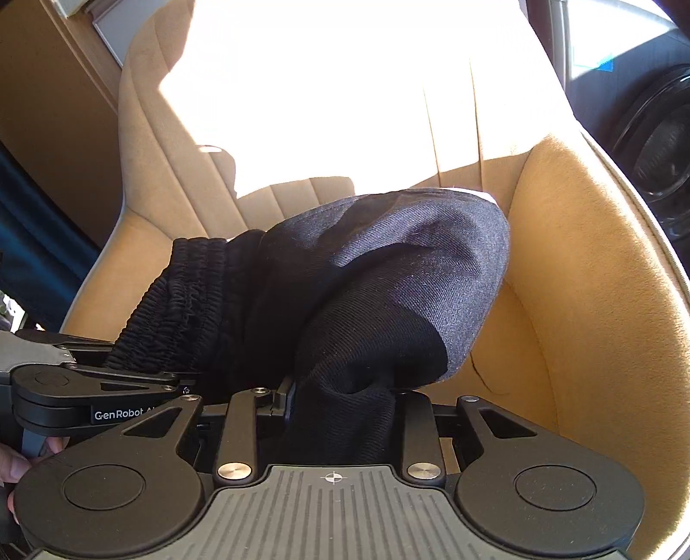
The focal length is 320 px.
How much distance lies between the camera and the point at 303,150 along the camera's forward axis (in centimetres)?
29.2

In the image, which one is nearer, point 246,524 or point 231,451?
point 246,524

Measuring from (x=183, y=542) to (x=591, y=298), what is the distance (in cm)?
24.8

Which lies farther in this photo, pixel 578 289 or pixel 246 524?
pixel 578 289

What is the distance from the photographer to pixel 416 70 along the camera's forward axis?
23.2 cm

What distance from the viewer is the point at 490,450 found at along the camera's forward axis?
0.199 ft

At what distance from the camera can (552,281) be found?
21.4 cm

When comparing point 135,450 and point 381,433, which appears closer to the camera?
point 135,450

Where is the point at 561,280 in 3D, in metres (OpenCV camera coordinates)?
(0.179, -0.018, 0.203)

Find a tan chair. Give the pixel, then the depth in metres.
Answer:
(582, 266), 0.179 metres

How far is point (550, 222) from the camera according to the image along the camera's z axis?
0.21 metres

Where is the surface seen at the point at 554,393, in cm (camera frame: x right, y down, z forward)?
(17.9, 7.2, 20.5)

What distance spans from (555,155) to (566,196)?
44mm

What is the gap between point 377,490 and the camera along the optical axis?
54mm

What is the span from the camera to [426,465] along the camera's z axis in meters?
0.06

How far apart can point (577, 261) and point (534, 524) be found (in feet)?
0.71

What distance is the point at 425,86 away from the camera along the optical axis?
9.50 inches

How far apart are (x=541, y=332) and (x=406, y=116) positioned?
0.753 feet
